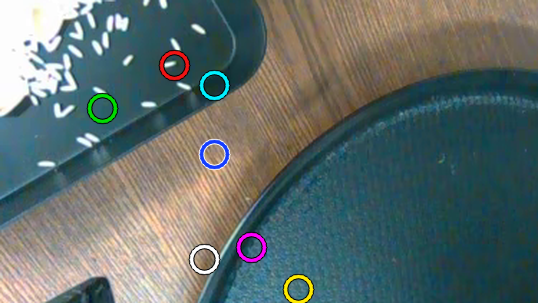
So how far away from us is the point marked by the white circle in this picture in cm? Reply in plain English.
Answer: I'd estimate 25.1 cm.
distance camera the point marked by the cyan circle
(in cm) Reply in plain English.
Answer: 23.5 cm from the camera.
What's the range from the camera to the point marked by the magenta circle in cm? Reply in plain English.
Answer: It's about 24.9 cm away.
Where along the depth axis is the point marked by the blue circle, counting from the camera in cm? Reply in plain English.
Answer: It's roughly 24.5 cm from the lens.
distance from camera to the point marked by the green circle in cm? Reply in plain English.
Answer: Approximately 23.2 cm.
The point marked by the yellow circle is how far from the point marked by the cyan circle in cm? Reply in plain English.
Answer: Roughly 11.7 cm.
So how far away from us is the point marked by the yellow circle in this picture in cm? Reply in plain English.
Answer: The camera is 25.6 cm from the point marked by the yellow circle.
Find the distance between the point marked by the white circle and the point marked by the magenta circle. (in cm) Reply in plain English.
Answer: ~2.5 cm
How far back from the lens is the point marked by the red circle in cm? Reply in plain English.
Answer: Around 23.5 cm.
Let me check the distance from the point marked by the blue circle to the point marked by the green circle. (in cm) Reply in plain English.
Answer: 5.6 cm
